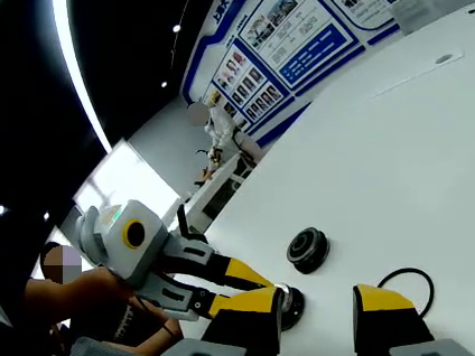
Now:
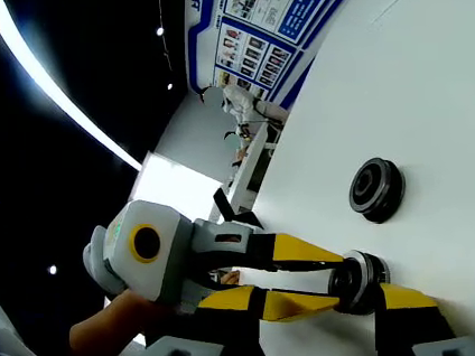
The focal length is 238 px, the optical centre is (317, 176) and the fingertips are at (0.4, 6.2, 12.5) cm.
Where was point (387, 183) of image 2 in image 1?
[315, 247]
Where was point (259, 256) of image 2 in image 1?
[214, 270]
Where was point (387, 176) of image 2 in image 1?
[316, 242]
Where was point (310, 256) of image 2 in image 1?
[250, 281]
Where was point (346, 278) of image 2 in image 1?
[277, 300]
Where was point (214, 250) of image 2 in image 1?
[181, 257]
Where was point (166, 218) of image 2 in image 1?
[152, 222]
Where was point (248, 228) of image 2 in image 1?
[211, 249]
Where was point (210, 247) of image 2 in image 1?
[178, 254]
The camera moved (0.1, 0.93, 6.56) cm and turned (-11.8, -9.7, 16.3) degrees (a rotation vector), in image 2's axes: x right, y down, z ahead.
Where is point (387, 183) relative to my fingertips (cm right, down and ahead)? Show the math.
Match in image 1: (315, 247)
Lens distortion: small
With the camera's turn undone = (315, 247) rotated by (11.8, 9.7, -16.3) degrees = (367, 189)
Parallax in x = 367 - 387 = -20 px
Pixels from centre = 367 - 317 = 50 px
Depth = (focal length * move right - pixels from centre * move ahead) / parallax = (238 * 0.1 - 50 * 6.56) / (-20) = (23.8 - 328) / (-20) = -304.2 / (-20) = 15.2 cm
Right of the camera = (x - centre x) * depth / focal length = (387 - 317) * 15.2 / 238 = 4.5 cm
Down from the camera = (y - centre y) * depth / focal length = (183 - 176) * 15.2 / 238 = 0.4 cm
Offset = (right, down, depth) - fingertips = (4.5, 0.4, 15.2) - (0.4, 6.2, 12.5) = (4.1, -5.8, 2.7) cm
Is that point where the fingertips would close? no
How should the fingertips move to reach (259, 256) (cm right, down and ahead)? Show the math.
Match in image 1: (214, 270)
Lens distortion: too large to triangulate
Depth: about 15.0 cm
Right of the camera: about -3.9 cm
Down from the camera: about 5.4 cm
Offset = (right, down, depth) - fingertips = (-3.9, 5.4, 15.0) - (0.4, 6.2, 12.5) = (-4.3, -0.8, 2.5) cm
Is that point where the fingertips would close? no
